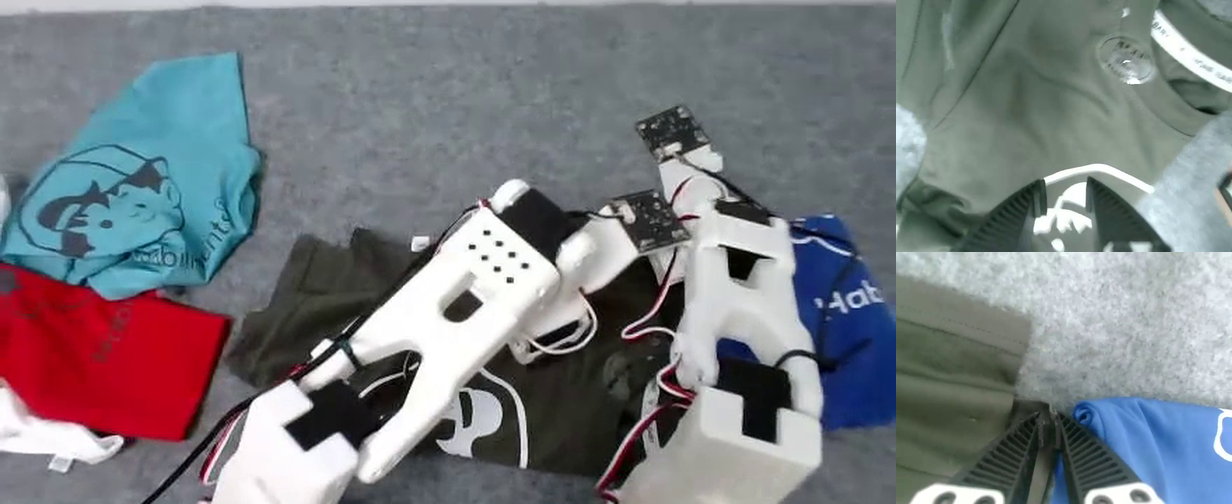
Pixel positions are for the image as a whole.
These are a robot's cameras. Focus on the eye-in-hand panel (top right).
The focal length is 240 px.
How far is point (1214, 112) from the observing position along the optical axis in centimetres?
13.6

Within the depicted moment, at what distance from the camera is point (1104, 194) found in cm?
10.2

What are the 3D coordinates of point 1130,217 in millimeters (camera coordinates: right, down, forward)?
(26, 34, 88)

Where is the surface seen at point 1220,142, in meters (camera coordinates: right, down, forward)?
(0.100, 0.012, 0.148)

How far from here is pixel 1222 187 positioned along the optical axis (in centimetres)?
17.5

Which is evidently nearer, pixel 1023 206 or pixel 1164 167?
pixel 1023 206

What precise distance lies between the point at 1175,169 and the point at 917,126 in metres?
0.19

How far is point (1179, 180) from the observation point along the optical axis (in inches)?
6.74

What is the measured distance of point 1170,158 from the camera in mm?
160

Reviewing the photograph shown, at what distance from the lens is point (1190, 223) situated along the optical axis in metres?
0.21

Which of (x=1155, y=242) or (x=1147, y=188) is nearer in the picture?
(x=1155, y=242)

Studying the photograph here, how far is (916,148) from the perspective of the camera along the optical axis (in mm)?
193

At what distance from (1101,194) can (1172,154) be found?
81 mm

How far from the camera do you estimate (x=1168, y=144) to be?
154 millimetres

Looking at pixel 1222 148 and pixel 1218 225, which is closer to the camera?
pixel 1222 148

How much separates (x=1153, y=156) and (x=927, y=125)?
0.16 metres

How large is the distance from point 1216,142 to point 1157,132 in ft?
0.12
